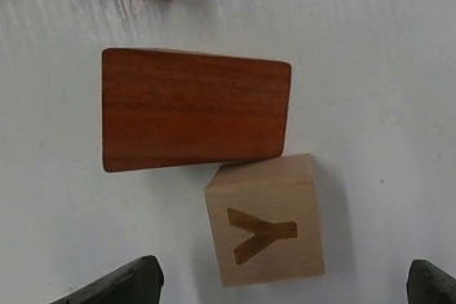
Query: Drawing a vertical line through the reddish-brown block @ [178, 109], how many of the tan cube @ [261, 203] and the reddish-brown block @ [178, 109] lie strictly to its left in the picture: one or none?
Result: none
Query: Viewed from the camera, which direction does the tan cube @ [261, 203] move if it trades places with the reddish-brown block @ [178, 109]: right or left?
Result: left
